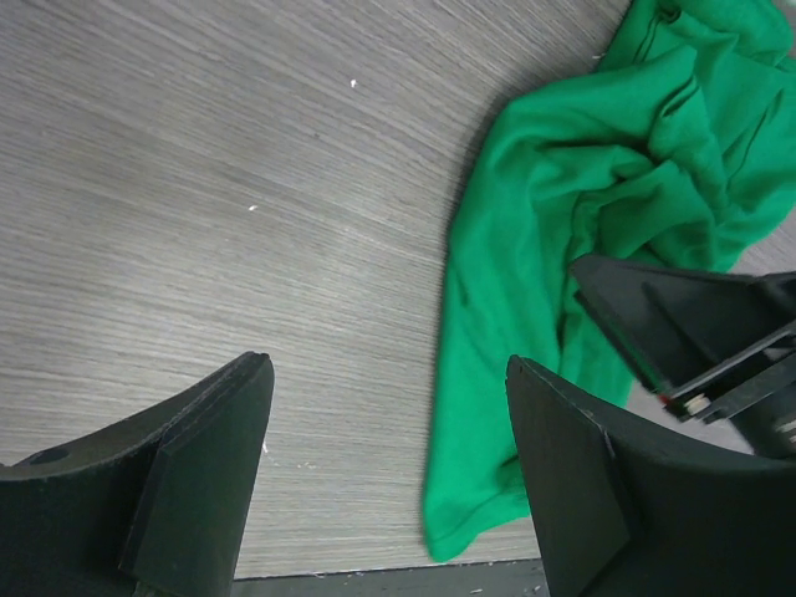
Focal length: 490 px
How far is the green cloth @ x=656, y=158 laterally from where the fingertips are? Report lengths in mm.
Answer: 158 to the right
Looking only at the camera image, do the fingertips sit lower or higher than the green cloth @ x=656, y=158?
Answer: lower
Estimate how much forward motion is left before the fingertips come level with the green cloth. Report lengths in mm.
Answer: 168
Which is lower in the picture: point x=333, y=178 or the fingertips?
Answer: the fingertips
